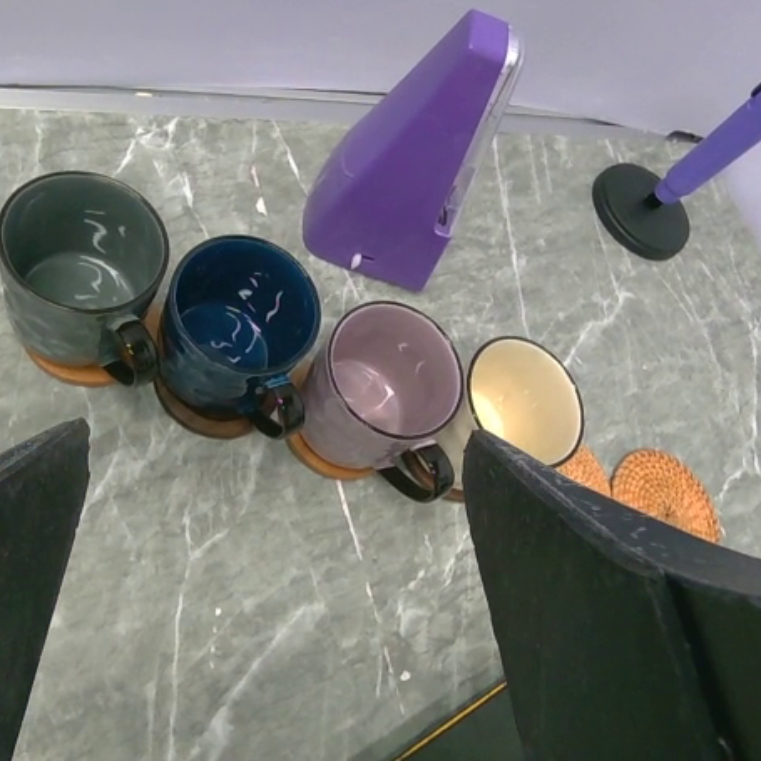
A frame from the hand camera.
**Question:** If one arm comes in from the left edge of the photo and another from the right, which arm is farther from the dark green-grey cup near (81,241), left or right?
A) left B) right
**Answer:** B

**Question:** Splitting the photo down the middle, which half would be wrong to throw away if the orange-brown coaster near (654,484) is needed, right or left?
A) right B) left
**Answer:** A

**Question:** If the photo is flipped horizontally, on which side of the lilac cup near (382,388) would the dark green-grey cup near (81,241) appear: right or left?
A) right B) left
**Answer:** A

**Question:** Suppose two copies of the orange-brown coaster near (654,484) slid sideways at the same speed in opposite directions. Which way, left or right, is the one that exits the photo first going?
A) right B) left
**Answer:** A

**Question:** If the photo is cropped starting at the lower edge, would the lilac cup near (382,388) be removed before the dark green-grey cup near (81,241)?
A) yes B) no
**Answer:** A

